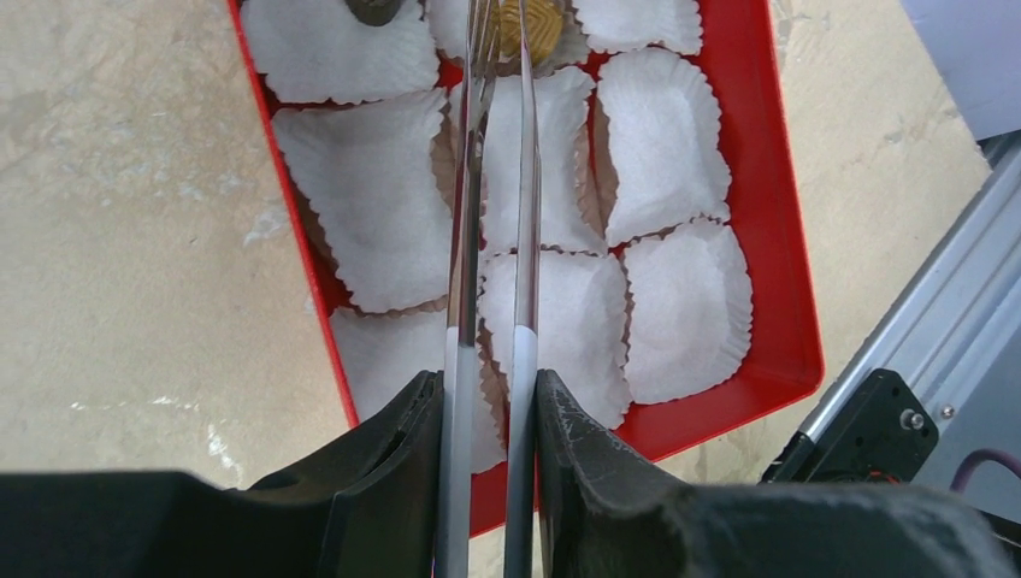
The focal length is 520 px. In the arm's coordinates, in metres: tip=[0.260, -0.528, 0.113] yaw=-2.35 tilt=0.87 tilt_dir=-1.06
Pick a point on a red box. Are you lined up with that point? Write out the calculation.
Red box: at (778, 378)
Where the gripper would land if lowered straight down: (491, 381)
Offset right in the image: about 0.158 m
Offset up in the image: about -0.017 m
Image right, in the arm's axes = (cos(yaw), sin(yaw)) = (cos(-2.35), sin(-2.35)) = (-0.703, -0.711)
Image up, in the arm's axes = (-sin(yaw), cos(yaw)) = (0.711, -0.703)
Move = offset right * image right + offset up * image up = 0.158 * (-0.703, -0.711) + (-0.017) * (0.711, -0.703) = (-0.123, -0.100) m
New position = tip + move = (0.260, -0.528) + (-0.123, -0.100) = (0.137, -0.628) m
Length of the move = sqrt((-0.123)^2 + (-0.100)^2) = 0.159 m
Lined up (within 0.02 m)? 0.159 >= 0.02, so no
